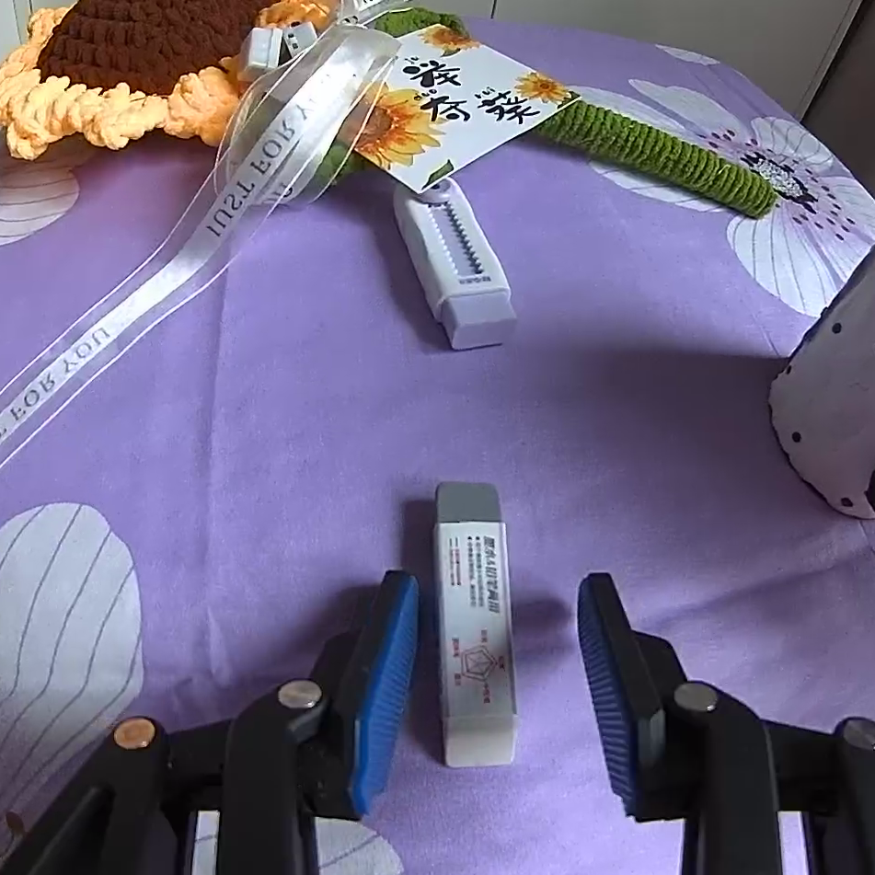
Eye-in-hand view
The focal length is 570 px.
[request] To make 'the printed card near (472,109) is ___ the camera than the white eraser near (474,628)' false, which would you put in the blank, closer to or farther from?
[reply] closer to
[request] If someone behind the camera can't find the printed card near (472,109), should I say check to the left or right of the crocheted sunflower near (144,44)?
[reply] right
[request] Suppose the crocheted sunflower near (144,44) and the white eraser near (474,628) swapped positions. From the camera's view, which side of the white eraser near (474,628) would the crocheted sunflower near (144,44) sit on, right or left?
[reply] right
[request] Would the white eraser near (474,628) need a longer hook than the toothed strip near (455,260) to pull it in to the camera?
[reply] no
